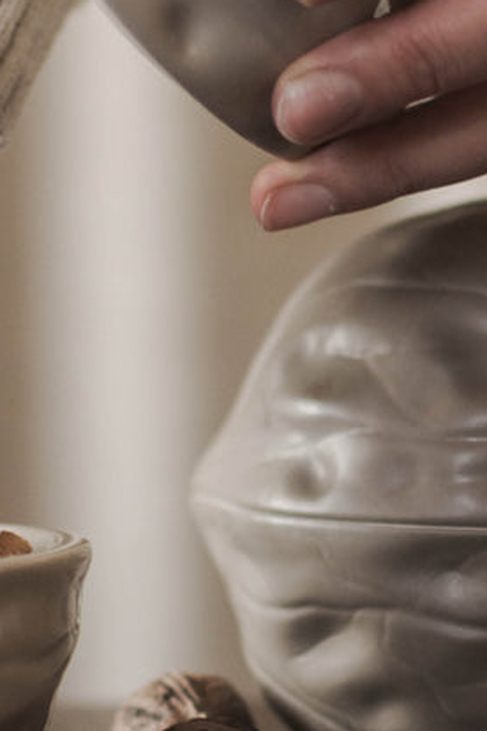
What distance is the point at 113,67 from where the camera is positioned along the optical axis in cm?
134

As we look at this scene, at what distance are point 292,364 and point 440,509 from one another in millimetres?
82

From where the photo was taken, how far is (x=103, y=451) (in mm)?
1354

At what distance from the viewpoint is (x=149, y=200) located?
132 cm

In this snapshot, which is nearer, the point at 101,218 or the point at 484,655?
the point at 484,655

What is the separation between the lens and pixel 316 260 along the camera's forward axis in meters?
1.33

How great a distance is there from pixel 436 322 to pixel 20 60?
0.89 ft

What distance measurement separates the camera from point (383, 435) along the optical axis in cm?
50

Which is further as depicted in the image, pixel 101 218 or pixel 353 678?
pixel 101 218

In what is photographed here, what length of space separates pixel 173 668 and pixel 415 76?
95cm

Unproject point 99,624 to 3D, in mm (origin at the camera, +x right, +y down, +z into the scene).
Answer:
(-118, 212, 1362)

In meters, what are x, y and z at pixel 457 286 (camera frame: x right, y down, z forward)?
(0.07, -0.02, 0.52)

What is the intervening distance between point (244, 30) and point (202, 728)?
0.20 meters

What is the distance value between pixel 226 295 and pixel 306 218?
0.82 m

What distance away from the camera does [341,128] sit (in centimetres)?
46

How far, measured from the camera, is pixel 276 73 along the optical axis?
1.51 ft

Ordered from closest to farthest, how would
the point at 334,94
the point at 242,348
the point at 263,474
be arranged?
1. the point at 334,94
2. the point at 263,474
3. the point at 242,348

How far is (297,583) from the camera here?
518 millimetres

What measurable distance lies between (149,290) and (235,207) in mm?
94

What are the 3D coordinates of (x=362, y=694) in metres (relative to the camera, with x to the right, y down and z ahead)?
(0.04, 0.10, 0.52)

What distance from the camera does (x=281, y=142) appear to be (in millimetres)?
488

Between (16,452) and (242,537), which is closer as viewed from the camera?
(242,537)

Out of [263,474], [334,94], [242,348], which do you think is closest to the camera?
[334,94]
